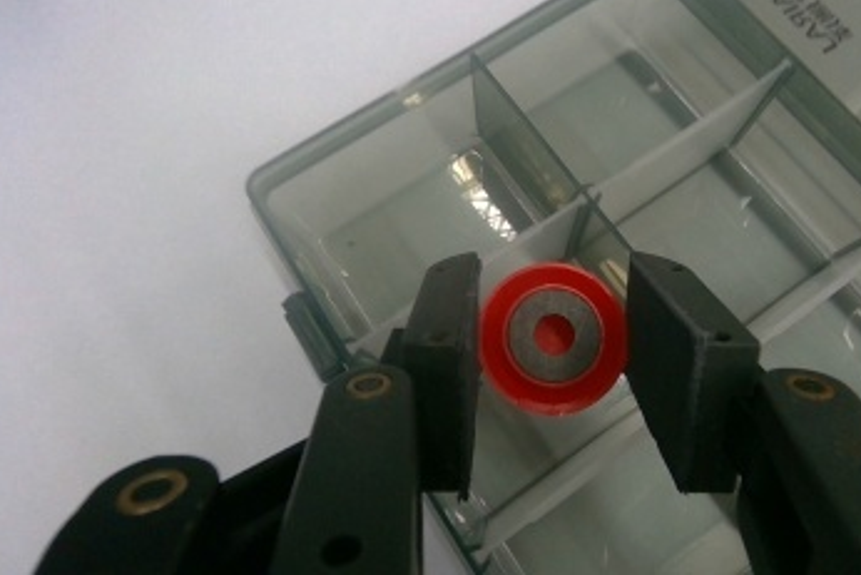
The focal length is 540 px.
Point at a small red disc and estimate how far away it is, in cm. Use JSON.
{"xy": [553, 319], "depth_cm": 9.0}
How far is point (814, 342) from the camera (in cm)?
15.3
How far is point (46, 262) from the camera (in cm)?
16.4
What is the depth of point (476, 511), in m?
0.143
